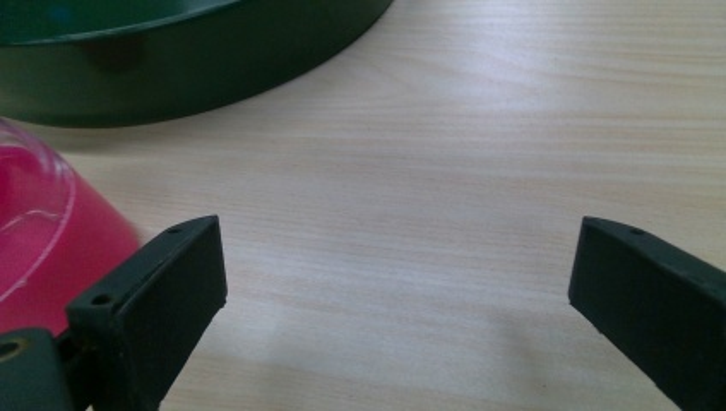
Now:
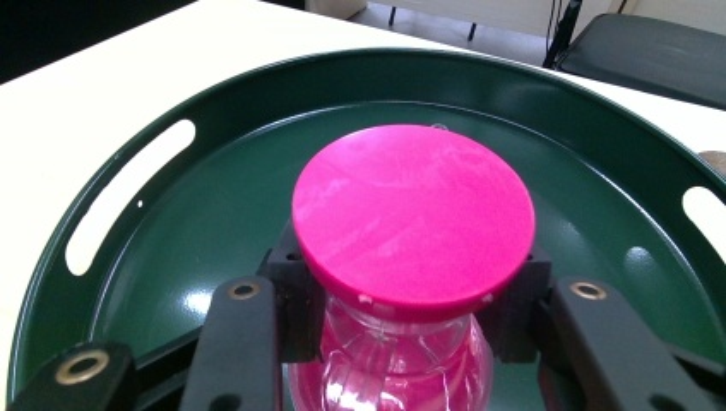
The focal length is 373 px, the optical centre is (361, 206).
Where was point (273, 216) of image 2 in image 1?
out of view
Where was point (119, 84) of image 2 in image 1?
out of view
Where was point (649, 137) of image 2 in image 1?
out of view
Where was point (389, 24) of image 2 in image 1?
out of view
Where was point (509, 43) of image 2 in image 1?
out of view
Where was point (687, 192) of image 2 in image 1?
out of view
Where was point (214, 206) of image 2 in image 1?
out of view
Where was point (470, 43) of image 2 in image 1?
out of view
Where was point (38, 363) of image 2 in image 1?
out of view
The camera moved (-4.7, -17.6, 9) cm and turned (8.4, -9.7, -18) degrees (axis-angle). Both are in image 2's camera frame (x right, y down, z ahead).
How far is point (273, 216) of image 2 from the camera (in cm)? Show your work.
Same point in image 1: out of view, so can't triangulate
Depth ≈ 21.9 cm
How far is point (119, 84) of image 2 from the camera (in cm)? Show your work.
Same point in image 1: out of view, so can't triangulate
Depth ≈ 32.2 cm
